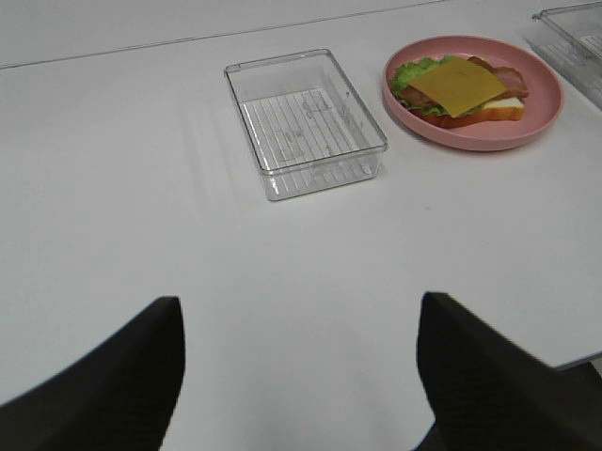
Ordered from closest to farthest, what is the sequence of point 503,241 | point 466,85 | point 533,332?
point 533,332 → point 503,241 → point 466,85

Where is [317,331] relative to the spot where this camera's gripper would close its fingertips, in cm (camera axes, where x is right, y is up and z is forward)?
(1.5, -7.3, 26.3)

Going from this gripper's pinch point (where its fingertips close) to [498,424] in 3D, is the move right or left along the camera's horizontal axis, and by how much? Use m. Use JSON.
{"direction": "right", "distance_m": 0.034}

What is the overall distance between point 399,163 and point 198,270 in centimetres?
24.5

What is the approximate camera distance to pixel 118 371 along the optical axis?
8.2 centimetres

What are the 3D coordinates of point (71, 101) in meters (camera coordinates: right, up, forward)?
(-0.287, 0.131, 0.589)

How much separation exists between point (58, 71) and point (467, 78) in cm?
52.9

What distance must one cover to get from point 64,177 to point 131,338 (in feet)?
1.529

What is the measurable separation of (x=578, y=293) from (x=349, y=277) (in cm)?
19.8

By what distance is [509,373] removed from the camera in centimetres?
8.0

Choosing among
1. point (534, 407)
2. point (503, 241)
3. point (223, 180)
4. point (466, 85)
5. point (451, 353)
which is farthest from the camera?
point (466, 85)

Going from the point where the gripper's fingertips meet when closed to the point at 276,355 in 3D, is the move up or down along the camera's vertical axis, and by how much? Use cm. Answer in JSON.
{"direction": "down", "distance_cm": 8.9}

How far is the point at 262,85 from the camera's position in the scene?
580mm

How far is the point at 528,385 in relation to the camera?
76 mm

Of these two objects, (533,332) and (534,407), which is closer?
(534,407)

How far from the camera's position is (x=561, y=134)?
1.789 feet

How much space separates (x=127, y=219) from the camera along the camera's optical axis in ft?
1.519

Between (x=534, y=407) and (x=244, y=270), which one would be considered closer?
(x=534, y=407)

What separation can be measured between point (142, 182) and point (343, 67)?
31.6cm

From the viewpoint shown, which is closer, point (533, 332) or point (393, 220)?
point (533, 332)

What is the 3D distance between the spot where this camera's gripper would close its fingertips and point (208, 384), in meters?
0.267

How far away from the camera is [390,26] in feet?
2.322

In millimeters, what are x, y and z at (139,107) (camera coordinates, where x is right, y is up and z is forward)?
(-198, 121, 580)

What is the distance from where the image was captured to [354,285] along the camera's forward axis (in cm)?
41.3

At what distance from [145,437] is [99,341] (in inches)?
12.66

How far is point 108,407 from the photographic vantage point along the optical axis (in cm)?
7.6

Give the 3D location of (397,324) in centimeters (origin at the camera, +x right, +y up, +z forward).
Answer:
(8.2, -10.0, 38.8)
